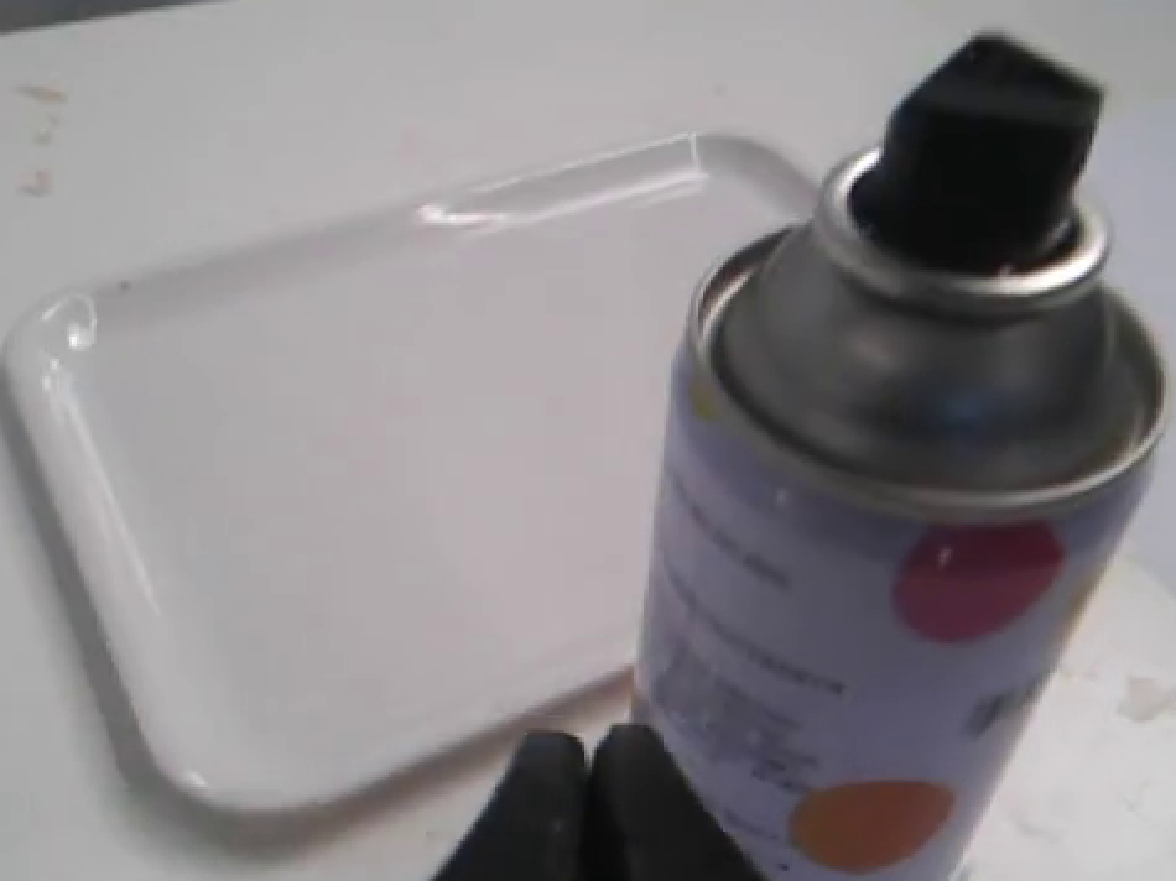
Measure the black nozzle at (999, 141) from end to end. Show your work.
Real span ≈ 2.4 cm
Endpoints: (937, 265), (1042, 57)
Apparent span = sqrt((1042 - 937)^2 + (265 - 57)^2) = 233 px
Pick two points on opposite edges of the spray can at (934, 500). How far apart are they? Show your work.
Real span ≈ 5.6 cm
Endpoints: (674, 371), (1095, 581)
Apparent span = sqrt((1095 - 674)^2 + (581 - 371)^2) = 470 px
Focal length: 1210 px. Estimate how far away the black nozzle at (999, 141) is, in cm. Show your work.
Depth = focal length * real span / apparent span = 1210 * 2.4 / 233 = 12.5 cm
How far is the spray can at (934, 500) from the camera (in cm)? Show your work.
Depth = focal length * real span / apparent span = 1210 * 5.6 / 470 = 14.4 cm
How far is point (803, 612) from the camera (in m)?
0.145
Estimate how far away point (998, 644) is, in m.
0.145
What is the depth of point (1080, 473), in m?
0.134
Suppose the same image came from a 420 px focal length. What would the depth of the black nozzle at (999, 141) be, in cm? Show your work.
Depth = focal length * real span / apparent span = 420 * 2.4 / 233 = 4.3 cm
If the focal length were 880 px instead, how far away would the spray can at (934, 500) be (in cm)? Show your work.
Depth = focal length * real span / apparent span = 880 * 5.6 / 470 = 10.5 cm
